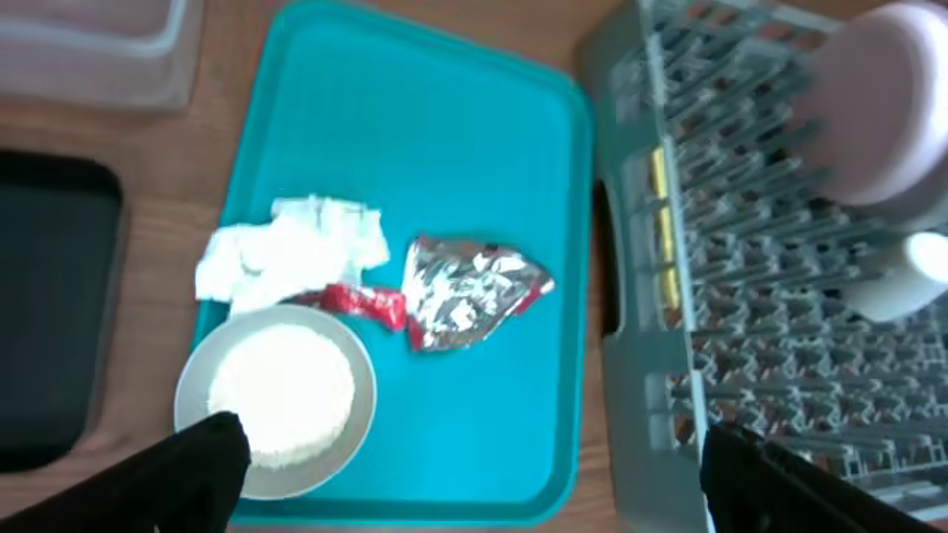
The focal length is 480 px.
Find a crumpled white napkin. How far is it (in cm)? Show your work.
Position in the image: (289, 243)
Opposite edges: (195, 273), (380, 224)
Span in the image = sqrt((380 - 195)**2 + (273 - 224)**2) = 191 px
Physical span ~ 12.7 cm
Distance = focal length * physical span / span in the image = 480 * 12.7 / 191 = 31.9 cm
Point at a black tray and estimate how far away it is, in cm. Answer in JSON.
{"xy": [43, 310], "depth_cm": 31.1}
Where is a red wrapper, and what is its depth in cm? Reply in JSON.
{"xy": [363, 302], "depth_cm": 37.1}
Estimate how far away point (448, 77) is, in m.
0.450
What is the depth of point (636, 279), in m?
0.419
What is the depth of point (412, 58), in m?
0.441
